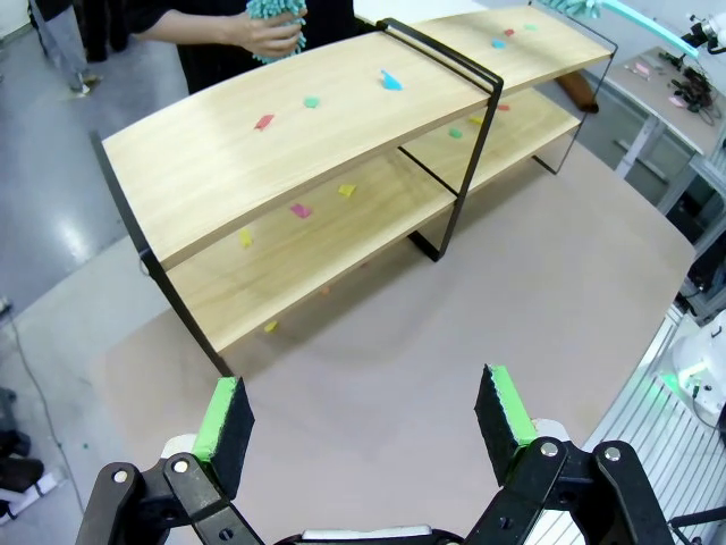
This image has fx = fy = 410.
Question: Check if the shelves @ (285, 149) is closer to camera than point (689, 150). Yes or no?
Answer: yes

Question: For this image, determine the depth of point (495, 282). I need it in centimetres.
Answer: It's 70.6 cm away.

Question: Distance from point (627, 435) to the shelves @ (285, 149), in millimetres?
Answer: ~838 mm

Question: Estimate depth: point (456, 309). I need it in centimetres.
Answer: 67.5 cm, roughly.

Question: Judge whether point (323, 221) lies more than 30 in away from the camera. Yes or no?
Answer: no

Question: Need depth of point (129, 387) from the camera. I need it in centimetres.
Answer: It's roughly 56.5 cm from the lens.

